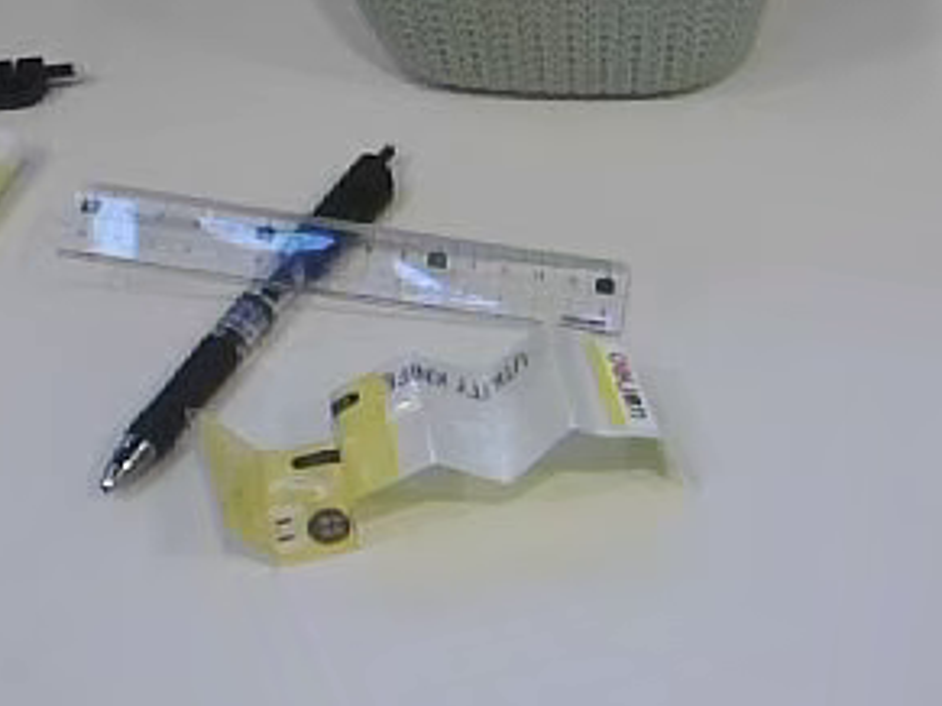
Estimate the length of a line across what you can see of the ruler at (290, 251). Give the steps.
True size ~ 17.3 cm
Endpoints: (65, 217), (625, 302)
Size in the image = sqrt((625 - 65)**2 + (302 - 217)**2) = 566 px
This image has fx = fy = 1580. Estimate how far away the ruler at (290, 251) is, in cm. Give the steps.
Distance from the camera = focal length * true size / size in the image = 1580 * 17.3 / 566 = 48.3 cm
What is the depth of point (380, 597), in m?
0.399
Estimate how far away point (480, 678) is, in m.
0.385
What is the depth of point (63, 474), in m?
0.423
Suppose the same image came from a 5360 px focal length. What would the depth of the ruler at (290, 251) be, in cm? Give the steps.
Distance from the camera = focal length * true size / size in the image = 5360 * 17.3 / 566 = 163.8 cm
